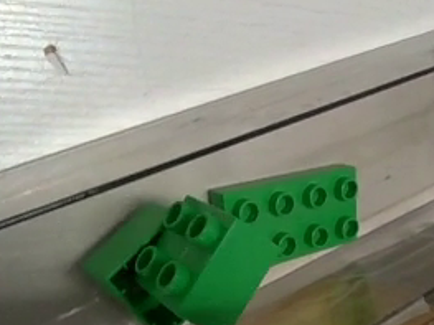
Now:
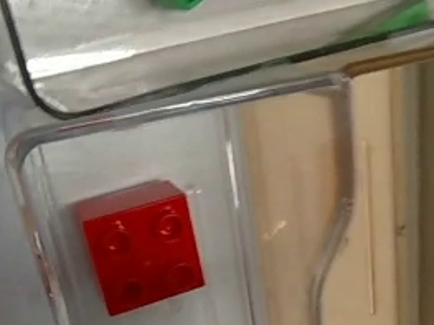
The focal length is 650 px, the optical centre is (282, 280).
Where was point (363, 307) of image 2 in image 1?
out of view
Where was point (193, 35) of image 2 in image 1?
out of view
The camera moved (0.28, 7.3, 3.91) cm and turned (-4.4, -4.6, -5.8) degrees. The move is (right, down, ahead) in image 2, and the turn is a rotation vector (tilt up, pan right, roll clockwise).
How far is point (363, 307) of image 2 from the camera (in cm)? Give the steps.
In image 1: out of view, so can't triangulate
Depth by eye ≈ 28.0 cm
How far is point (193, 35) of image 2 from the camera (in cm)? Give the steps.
In image 1: out of view, so can't triangulate
Depth by eye ≈ 20.1 cm
